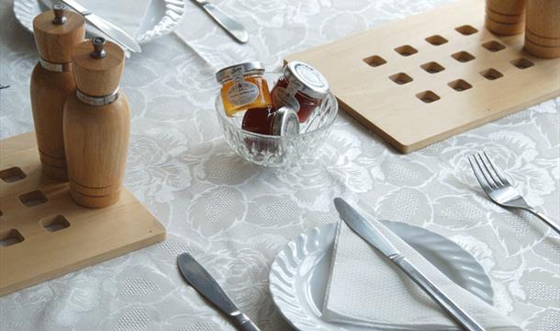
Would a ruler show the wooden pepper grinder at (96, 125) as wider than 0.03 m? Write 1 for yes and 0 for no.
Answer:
1
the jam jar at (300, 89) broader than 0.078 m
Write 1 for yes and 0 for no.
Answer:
0
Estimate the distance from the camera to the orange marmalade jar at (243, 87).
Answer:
About 1.3 m.
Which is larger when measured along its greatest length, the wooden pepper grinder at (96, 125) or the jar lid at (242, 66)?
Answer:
The wooden pepper grinder is bigger.
